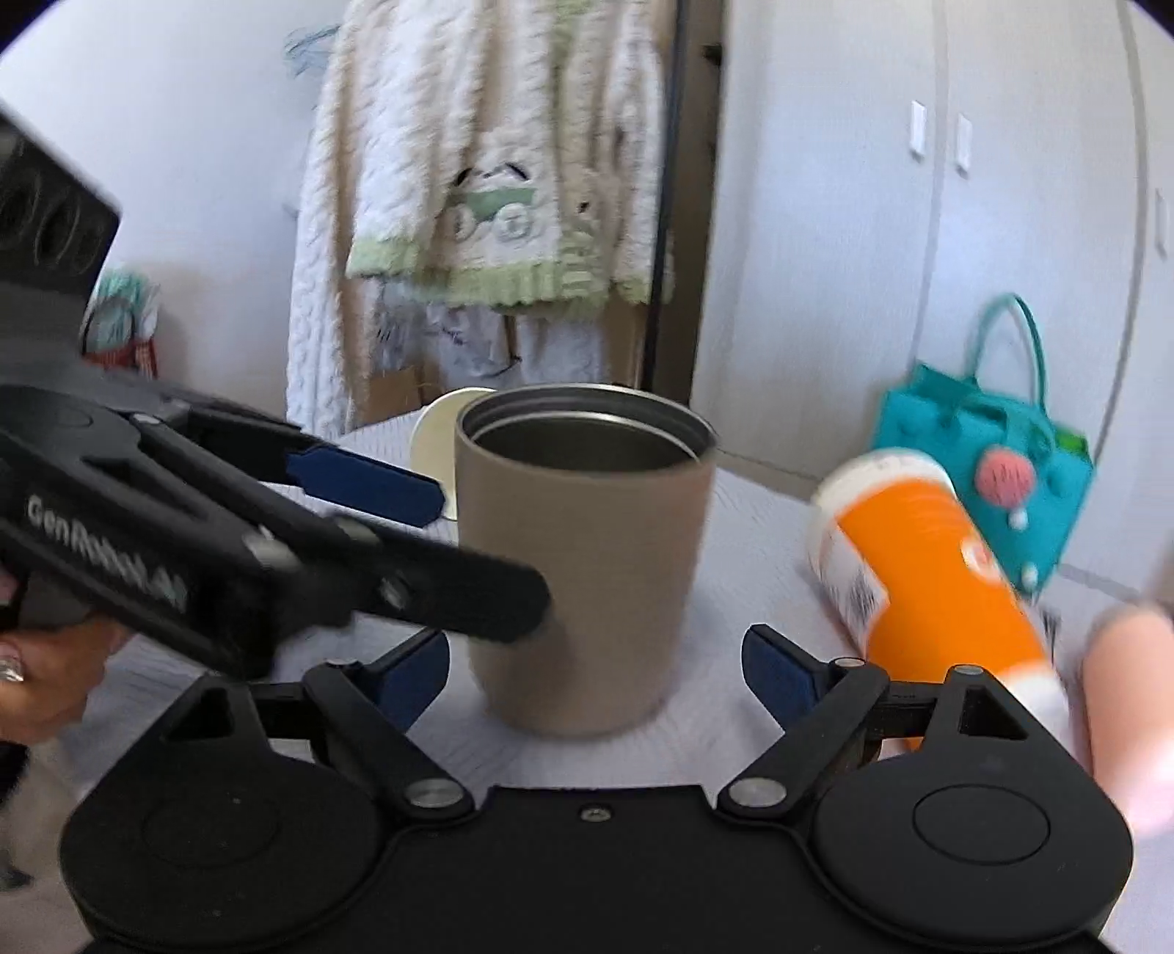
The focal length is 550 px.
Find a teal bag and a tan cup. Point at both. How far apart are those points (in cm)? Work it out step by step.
Teal bag: pixel (1021, 472), depth ~ 47.2 cm
Tan cup: pixel (588, 485), depth ~ 12.4 cm
Gap in the image plane ~ 48.0 cm
Depth gap = 47.2 - 12.4 = 34.8 cm
Distance = sqrt(gap in the image plane**2 + depth gap**2) = sqrt(48.0**2 + 34.8**2) = 59.3 cm
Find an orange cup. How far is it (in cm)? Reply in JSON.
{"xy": [923, 597], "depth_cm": 17.2}
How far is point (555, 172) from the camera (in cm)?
61.0
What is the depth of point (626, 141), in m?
0.709
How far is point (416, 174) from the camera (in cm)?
51.2
